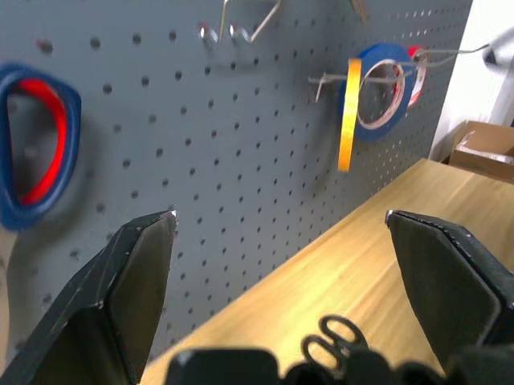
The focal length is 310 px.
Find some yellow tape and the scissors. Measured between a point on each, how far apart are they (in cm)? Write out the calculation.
Yellow tape: at (354, 63), depth ~ 28.8 cm
Scissors: at (20, 212), depth ~ 14.8 cm
Offset in the image plane ~ 24.3 cm
Depth offset = 28.8 - 14.8 = 14.0 cm
Straight-line distance = sqrt(offset in the image plane**2 + depth offset**2) = sqrt(24.3**2 + 14.0**2) = 28.0 cm
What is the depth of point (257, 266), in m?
0.367
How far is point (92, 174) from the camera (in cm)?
19.4
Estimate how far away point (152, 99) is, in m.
0.205
